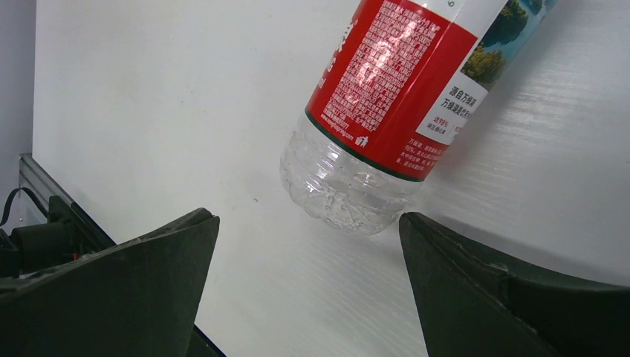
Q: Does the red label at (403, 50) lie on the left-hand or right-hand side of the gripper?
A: Right.
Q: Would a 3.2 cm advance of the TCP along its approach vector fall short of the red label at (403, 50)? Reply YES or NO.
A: NO
